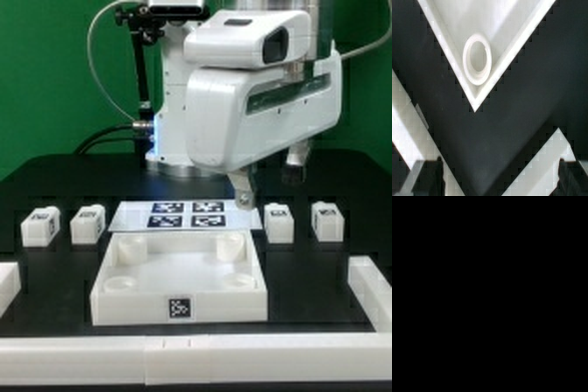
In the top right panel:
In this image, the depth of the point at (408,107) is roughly 0.177 meters.
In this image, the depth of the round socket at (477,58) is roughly 0.183 meters.
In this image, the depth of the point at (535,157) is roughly 0.204 meters.
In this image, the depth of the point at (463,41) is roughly 0.178 meters.
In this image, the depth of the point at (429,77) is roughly 0.184 meters.
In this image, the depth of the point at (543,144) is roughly 0.207 meters.
